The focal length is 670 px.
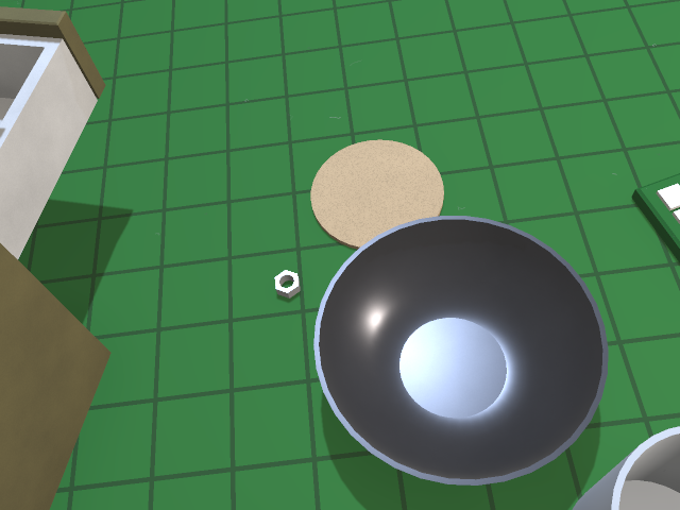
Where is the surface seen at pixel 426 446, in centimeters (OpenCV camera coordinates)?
(5.1, 11.2, 39.3)

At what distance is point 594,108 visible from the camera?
0.528 meters

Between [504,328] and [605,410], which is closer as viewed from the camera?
[605,410]

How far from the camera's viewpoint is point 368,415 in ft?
1.304

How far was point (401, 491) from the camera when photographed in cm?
39.5

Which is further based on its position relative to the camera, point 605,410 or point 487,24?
point 487,24

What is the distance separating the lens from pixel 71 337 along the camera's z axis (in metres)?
0.407

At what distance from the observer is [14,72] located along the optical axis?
0.425 metres

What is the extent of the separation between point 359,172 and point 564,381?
21.5cm

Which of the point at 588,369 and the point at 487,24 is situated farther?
the point at 487,24

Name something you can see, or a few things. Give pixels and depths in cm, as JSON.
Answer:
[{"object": "bowl", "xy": [461, 350], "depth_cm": 43.2}, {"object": "nut", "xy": [284, 278], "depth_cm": 47.0}, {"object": "coaster", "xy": [374, 190], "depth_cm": 50.2}]

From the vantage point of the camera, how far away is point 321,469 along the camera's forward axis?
1.331ft

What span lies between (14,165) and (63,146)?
0.153ft

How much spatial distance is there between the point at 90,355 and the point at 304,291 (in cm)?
14.6

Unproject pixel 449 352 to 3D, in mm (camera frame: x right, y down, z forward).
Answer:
(71, 63, 432)

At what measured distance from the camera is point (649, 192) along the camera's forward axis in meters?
0.468

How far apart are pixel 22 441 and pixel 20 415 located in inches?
0.64

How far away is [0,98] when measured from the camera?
0.451 metres
